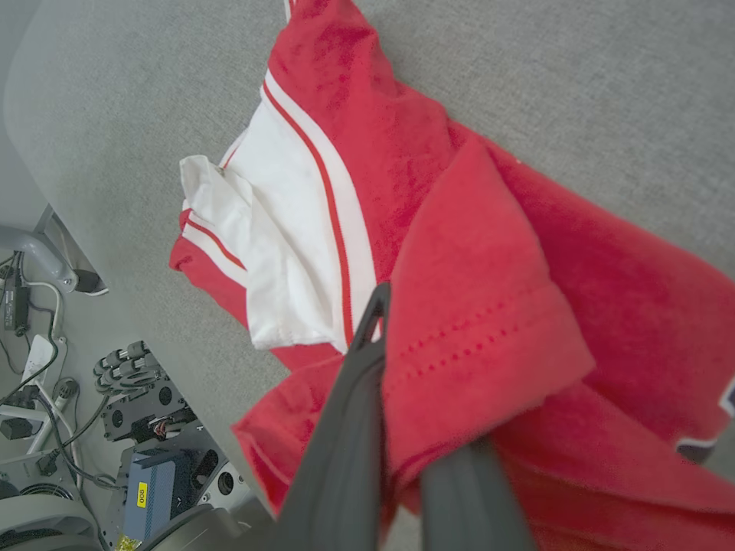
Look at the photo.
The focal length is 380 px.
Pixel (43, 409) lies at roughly 86.3 cm from the camera.
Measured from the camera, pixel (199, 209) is 23.2 cm away.
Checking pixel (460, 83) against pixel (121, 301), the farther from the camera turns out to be pixel (121, 301).
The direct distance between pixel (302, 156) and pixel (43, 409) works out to 102.9 cm.
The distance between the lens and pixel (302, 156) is 19.4 cm.
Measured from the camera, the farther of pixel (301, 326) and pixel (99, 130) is pixel (99, 130).
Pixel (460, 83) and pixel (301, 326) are 14.4 cm apart.
